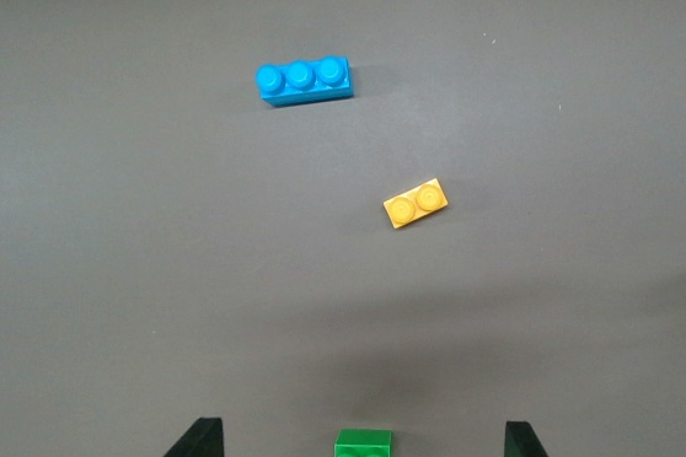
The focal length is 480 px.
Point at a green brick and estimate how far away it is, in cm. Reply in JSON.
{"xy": [363, 451], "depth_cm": 52.8}
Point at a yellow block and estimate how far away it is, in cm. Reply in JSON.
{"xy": [416, 204], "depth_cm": 50.2}
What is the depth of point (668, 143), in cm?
52.3
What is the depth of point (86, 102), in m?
0.536
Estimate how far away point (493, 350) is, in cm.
55.2
